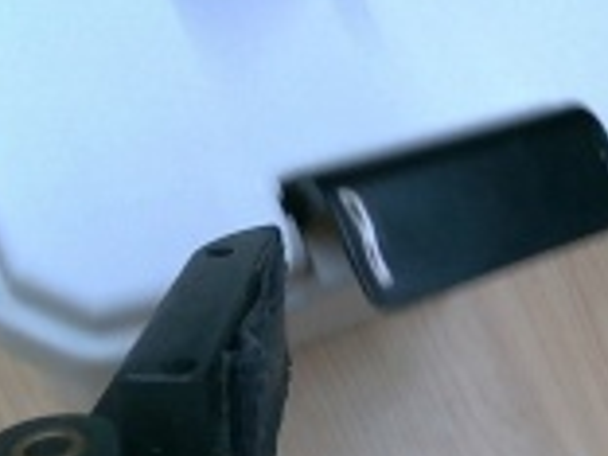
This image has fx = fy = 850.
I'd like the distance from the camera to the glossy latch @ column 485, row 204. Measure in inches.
6.0
